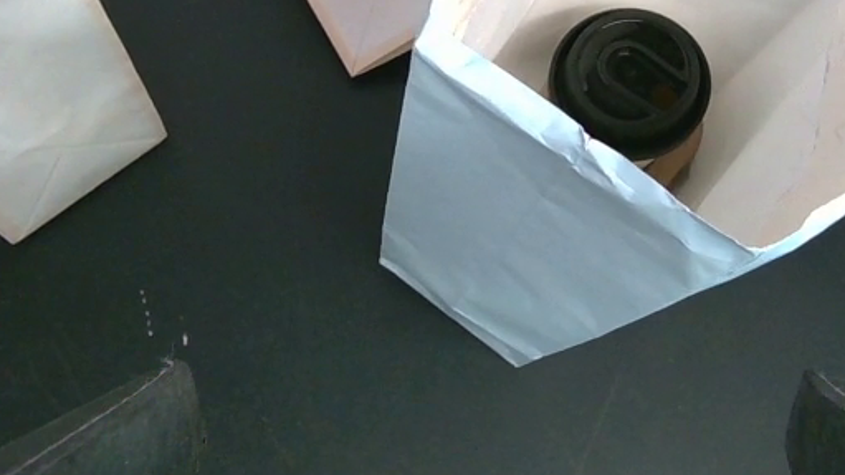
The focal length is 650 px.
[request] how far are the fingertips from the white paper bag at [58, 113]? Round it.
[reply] Roughly 14 inches.
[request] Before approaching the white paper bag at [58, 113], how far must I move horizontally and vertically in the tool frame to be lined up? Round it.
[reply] 10 inches to the left; 2 inches down.
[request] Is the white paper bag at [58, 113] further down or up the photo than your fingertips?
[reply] Up.
